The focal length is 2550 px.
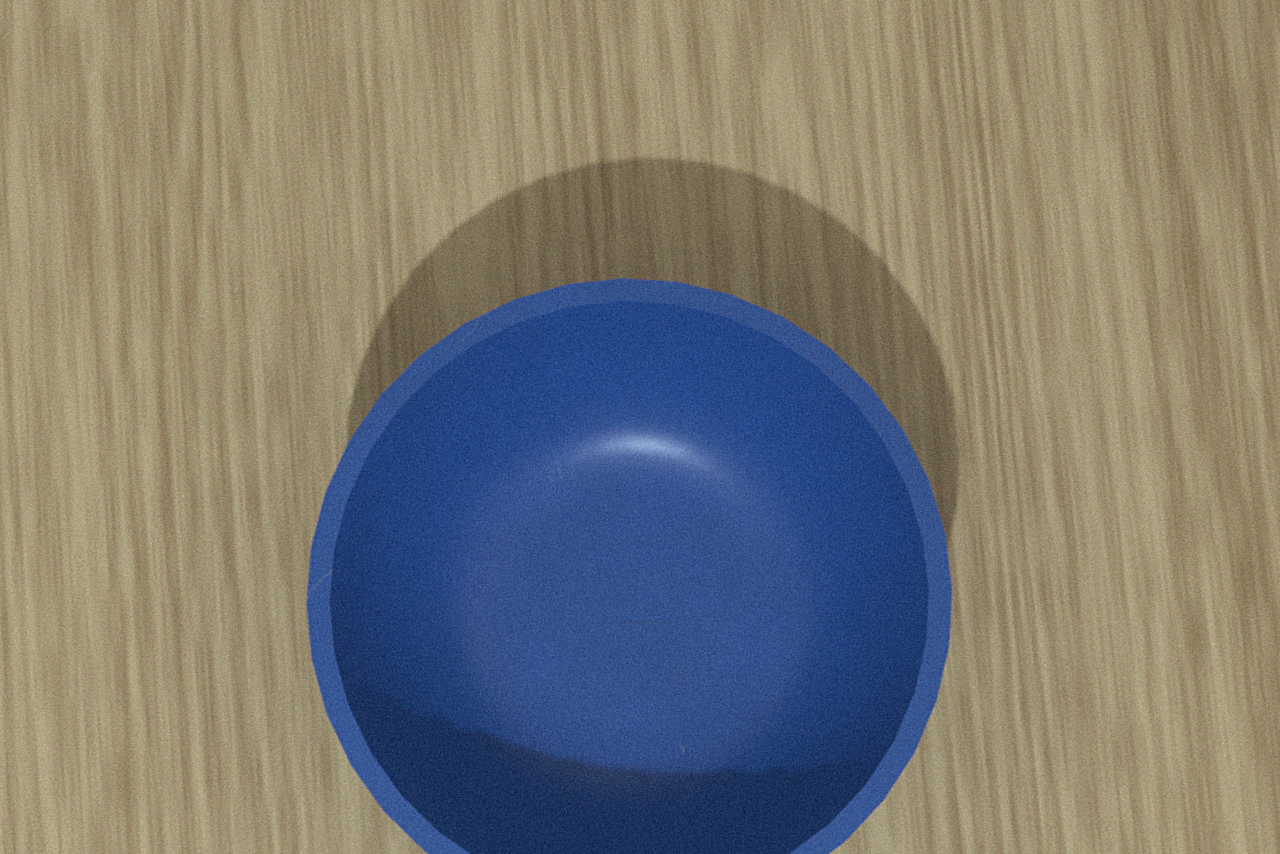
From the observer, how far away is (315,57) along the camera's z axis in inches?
14.45

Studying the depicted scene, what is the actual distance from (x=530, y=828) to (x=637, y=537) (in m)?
0.043

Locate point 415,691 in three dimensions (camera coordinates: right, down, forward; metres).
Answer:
(-0.030, 0.036, 0.343)

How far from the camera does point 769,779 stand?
1.124 ft

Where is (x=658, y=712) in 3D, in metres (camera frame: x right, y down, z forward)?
(0.003, 0.039, 0.351)

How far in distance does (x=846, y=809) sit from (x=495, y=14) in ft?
0.412

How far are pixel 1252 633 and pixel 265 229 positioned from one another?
0.493ft

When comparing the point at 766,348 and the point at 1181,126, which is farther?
the point at 1181,126

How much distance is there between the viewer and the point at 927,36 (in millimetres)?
368

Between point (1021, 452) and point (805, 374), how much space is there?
41 millimetres

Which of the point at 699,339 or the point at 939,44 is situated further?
the point at 939,44

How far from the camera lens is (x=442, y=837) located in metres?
0.325

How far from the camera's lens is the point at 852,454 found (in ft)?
1.115

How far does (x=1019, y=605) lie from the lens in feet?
1.171

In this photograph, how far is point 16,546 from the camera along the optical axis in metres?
0.358

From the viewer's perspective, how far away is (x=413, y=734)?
1.111 feet

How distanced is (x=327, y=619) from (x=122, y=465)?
49 mm

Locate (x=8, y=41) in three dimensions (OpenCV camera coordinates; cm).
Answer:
(-9.1, -5.5, 36.7)

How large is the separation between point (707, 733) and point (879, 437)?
5.0 cm

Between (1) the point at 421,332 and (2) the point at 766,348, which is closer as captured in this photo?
(2) the point at 766,348

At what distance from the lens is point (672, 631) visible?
1.156 ft
